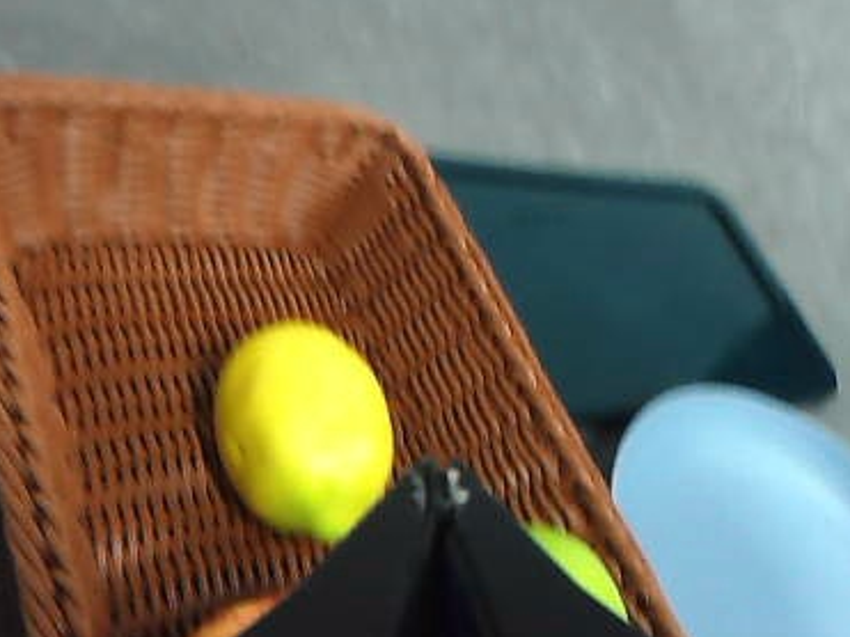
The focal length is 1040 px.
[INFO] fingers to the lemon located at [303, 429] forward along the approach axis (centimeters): 17.4
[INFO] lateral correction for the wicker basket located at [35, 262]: left
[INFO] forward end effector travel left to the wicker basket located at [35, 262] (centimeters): 24.2
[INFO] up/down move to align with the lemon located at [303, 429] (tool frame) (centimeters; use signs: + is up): -8.5
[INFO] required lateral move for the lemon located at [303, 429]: left
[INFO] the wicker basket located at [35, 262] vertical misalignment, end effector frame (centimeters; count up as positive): -5.2
